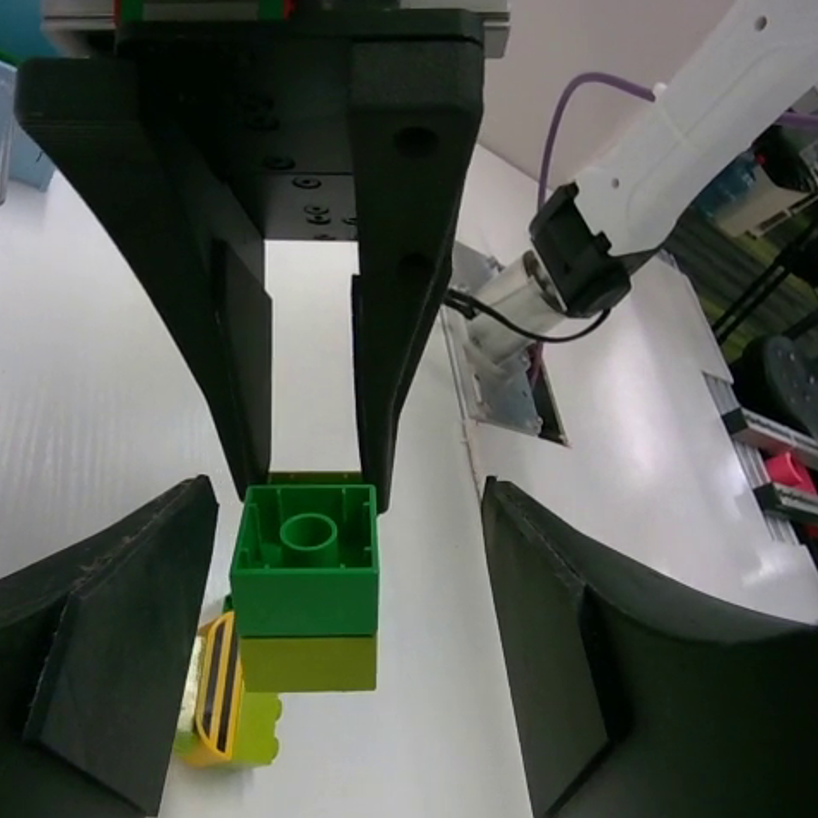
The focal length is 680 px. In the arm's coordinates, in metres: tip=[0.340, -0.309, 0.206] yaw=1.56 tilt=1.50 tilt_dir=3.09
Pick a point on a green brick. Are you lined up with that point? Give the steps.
Green brick: pixel (306, 571)
Spot straight below the gripper: (309, 524)
Error right in the image ≈ -0.005 m
Error up in the image ≈ -0.015 m
Image right, in the arm's axes = (cos(yaw), sin(yaw)) = (cos(1.56), sin(1.56)) = (0.011, 1.000)
Image up, in the arm's axes = (-sin(yaw), cos(yaw)) = (-1.000, 0.011)
Move = error right × image right + error up × image up = -0.005 × (0.011, 1.000) + (-0.015) × (-1.000, 0.011) = (0.015, -0.005) m
New position = tip + move = (0.340, -0.309) + (0.015, -0.005) = (0.355, -0.314) m
Distance to move = √(0.015² + (-0.005)²) = 0.016 m
Lined up (within 0.02 m)? 0.016 < 0.02, so yes
